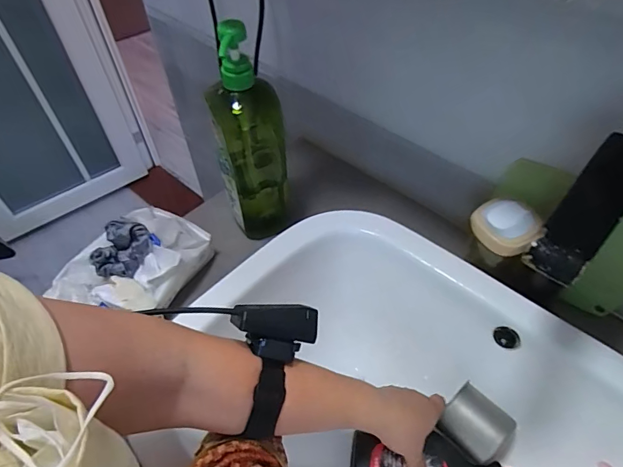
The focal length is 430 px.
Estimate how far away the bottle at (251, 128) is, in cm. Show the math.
Endpoints: (224, 20), (273, 235)
Physical span ≈ 28.4 cm
Apparent span = sqrt((273 - 224)^2 + (235 - 20)^2) = 221 px
Depth = focal length * physical span / apparent span = 430 * 28.4 / 221 = 55.3 cm
